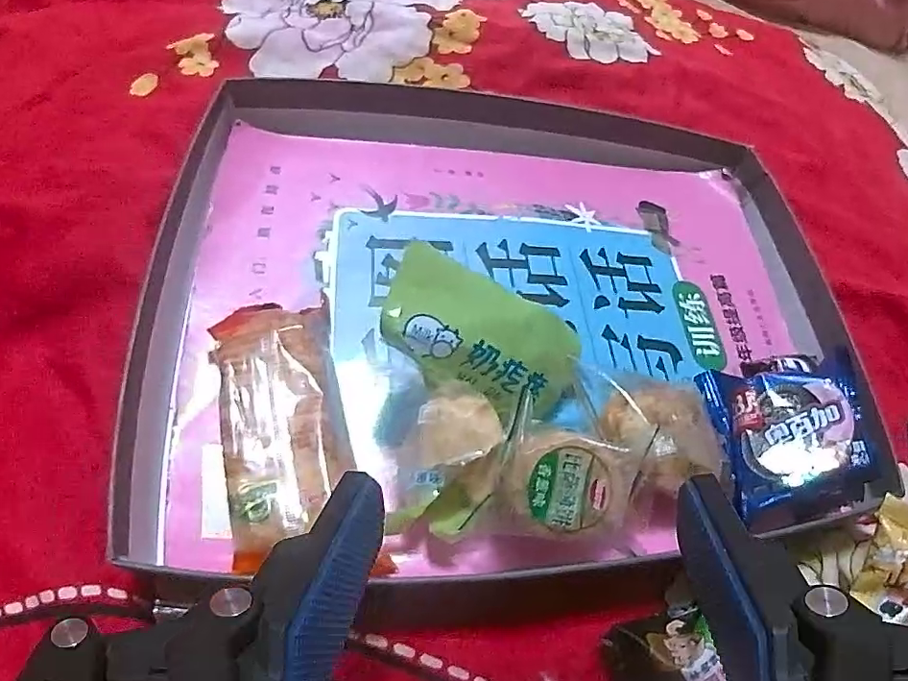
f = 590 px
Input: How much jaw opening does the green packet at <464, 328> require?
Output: 3.6 cm.
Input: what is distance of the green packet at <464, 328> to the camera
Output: 18.8 cm.
